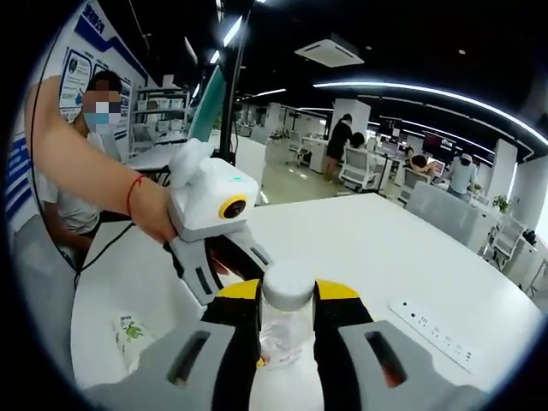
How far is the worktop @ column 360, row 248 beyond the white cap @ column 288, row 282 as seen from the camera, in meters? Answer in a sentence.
Behind the white cap @ column 288, row 282, at a greater camera distance, sits the worktop @ column 360, row 248, by 0.328 m.
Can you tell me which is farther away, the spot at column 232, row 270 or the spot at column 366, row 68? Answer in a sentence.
Between the spot at column 232, row 270 and the spot at column 366, row 68, the greater distance from the camera belongs to the spot at column 366, row 68.
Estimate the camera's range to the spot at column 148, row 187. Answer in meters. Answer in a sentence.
The spot at column 148, row 187 appears at a camera distance of 0.166 m.
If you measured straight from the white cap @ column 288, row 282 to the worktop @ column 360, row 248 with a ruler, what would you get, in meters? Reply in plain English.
Straight-line distance, the white cap @ column 288, row 282 to the worktop @ column 360, row 248: 0.389 m.
